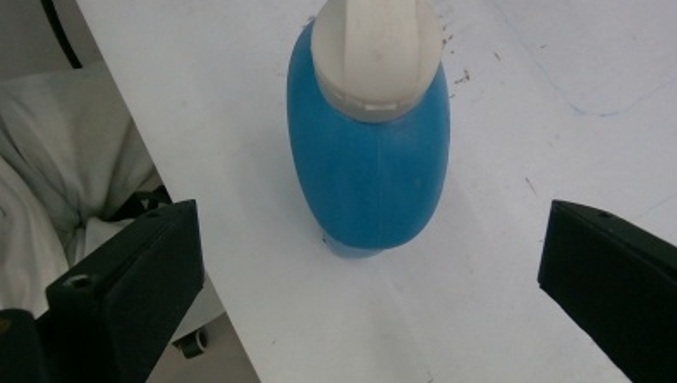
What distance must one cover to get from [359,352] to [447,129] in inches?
7.48

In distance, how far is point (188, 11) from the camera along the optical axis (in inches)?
12.02

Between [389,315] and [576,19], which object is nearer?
[389,315]

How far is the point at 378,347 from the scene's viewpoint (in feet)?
0.840

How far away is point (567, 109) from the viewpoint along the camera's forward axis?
290 millimetres

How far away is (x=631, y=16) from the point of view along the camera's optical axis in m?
0.306

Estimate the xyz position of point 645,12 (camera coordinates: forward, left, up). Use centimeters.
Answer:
(30.6, -25.1, 14.6)

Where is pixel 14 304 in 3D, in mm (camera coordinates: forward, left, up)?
(330, 290, -102)

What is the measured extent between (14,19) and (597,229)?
4.416 feet

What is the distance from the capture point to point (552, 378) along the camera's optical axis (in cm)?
25.2

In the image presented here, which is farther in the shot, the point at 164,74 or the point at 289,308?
the point at 164,74

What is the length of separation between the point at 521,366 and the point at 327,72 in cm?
25.4

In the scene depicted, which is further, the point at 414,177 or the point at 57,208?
the point at 57,208

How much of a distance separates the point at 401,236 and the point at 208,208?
190mm

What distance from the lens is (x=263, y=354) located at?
25.5 cm

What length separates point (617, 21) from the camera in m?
0.305

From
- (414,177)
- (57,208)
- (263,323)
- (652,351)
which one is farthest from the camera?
(57,208)

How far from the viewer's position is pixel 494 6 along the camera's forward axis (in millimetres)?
307

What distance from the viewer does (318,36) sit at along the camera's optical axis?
0.298ft

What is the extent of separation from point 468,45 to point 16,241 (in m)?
0.444

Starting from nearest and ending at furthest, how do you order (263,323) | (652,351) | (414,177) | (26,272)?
(652,351) → (414,177) → (263,323) → (26,272)

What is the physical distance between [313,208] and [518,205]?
0.676 ft

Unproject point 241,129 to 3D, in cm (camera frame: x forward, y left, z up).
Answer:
(28.6, 7.4, 4.7)
